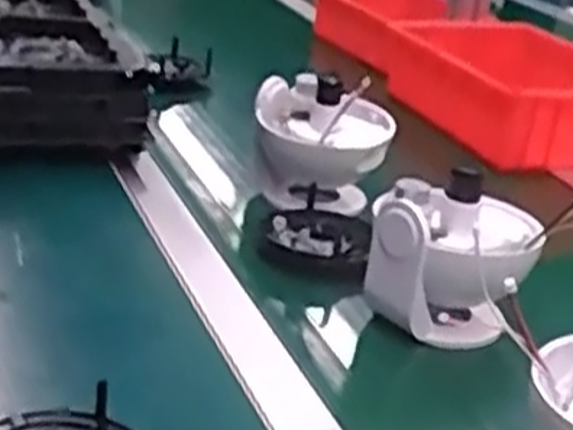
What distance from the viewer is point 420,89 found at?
1163 mm

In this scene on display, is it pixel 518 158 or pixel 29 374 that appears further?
pixel 518 158

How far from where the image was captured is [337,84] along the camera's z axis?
84.0 centimetres

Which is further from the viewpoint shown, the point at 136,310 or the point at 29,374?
the point at 136,310

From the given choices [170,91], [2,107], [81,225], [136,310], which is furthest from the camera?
[170,91]

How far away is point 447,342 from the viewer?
69.2 cm

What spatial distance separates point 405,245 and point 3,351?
26.1 cm

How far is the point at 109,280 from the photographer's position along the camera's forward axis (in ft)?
2.34

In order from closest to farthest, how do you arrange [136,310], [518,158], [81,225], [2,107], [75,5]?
1. [136,310]
2. [81,225]
3. [2,107]
4. [518,158]
5. [75,5]

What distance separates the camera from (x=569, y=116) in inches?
39.44

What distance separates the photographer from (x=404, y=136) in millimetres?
867

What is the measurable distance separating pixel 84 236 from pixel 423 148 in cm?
30.9

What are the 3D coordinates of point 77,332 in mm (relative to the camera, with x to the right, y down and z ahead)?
(-130, 73, 638)

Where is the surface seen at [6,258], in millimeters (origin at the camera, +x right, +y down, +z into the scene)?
(-197, 31, 722)

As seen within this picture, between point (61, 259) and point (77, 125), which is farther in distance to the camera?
point (77, 125)

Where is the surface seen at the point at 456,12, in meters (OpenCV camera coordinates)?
(0.206, -0.245, 1.254)

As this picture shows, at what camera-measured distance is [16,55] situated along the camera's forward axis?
93.7cm

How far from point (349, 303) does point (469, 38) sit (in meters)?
0.64

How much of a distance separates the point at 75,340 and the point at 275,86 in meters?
0.34

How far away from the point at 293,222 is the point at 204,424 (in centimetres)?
24.4

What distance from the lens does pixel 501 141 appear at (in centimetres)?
101.3

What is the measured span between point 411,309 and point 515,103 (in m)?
0.39

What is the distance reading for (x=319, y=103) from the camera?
2.788 ft
